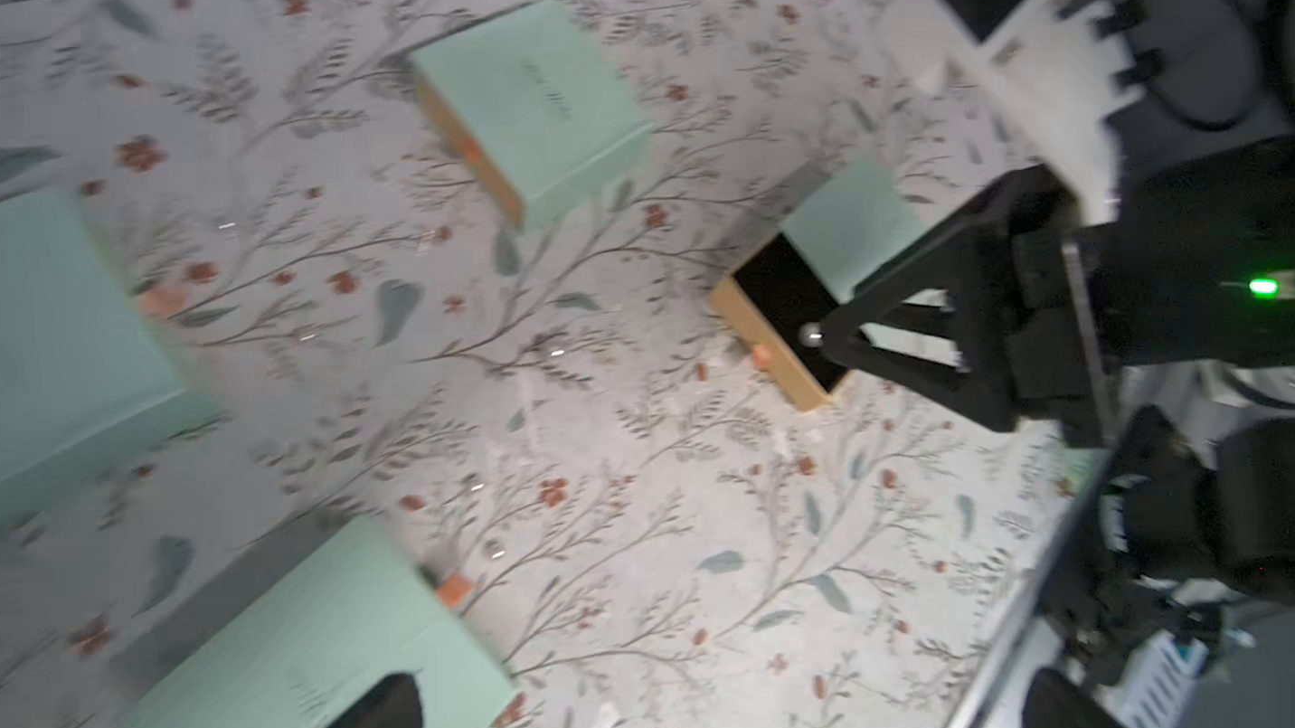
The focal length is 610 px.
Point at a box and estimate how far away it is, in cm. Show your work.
Location: (521, 92)
Opposite edges: (460, 155), (600, 53)
Size in the image = √((600 - 460)² + (155 - 53)²) = 173 px
Physical size ≈ 9.5 cm
Distance = focal length × physical size / size in the image = 610 × 9.5 / 173 = 33.5 cm
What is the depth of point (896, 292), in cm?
21.1
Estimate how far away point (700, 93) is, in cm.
40.6
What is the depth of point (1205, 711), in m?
0.406
